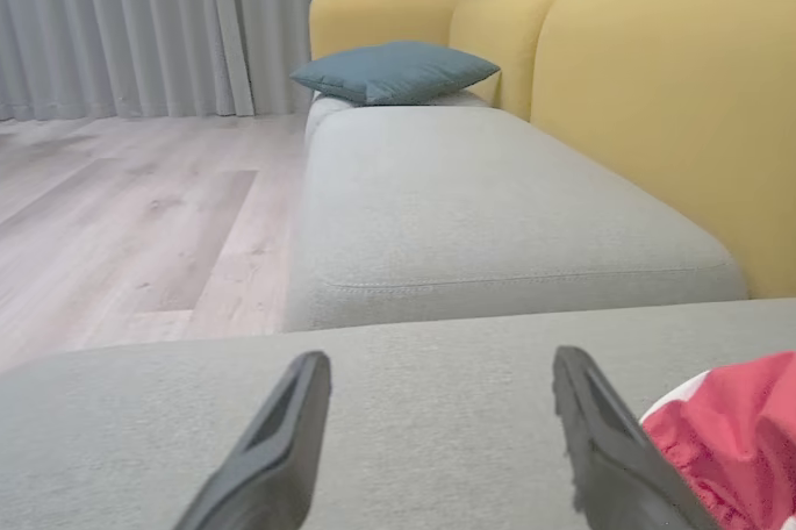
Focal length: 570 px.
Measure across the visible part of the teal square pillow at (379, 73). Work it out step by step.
Physical span ≈ 64.8 cm
Edge pixels: (293, 79), (498, 67)
Span in pixels = sqrt((498 - 293)^2 + (79 - 67)^2) = 205 px
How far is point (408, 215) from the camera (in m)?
0.73
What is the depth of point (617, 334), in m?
0.44
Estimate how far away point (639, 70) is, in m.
1.01
